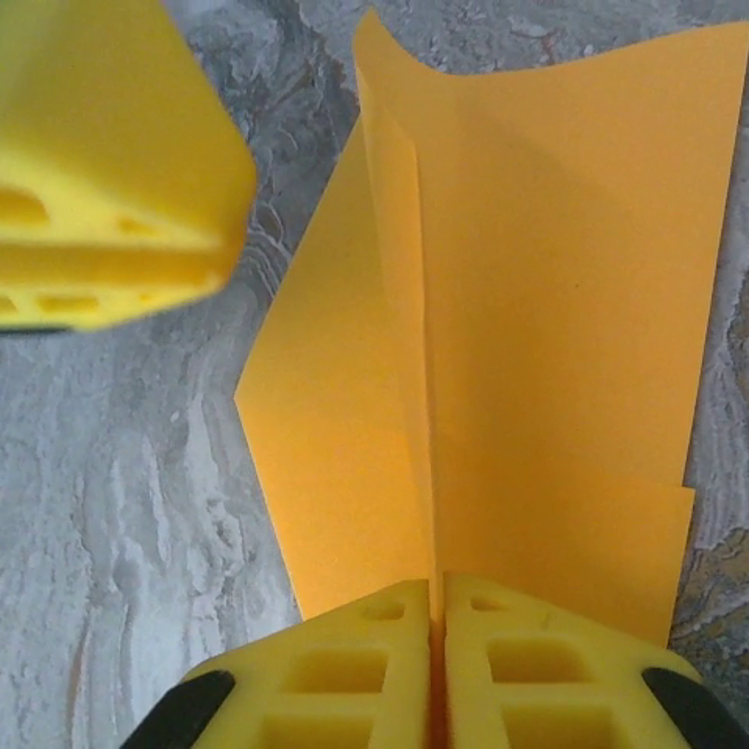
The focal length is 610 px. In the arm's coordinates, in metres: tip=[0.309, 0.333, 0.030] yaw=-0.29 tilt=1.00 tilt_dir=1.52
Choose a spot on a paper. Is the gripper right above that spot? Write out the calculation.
Paper: pixel (467, 394)
Where the gripper would land: (462, 615)
Gap right in the image ≈ 0.004 m
Gap up in the image ≈ 0.040 m
Image right, in the arm's axes = (cos(yaw), sin(yaw)) = (cos(-0.29), sin(-0.29)) = (0.958, -0.286)
Image up, in the arm's axes = (-sin(yaw), cos(yaw)) = (0.286, 0.958)
Move = gap right × image right + gap up × image up = 0.004 × (0.958, -0.286) + 0.040 × (0.286, 0.958) = (0.015, 0.037) m
Target = tip + move = (0.309, 0.333) + (0.015, 0.037) = (0.324, 0.370) m
Length of the move = √(0.015² + 0.037²) = 0.040 m
Lined up (within 0.02 m)? 0.040 ≥ 0.02, so no
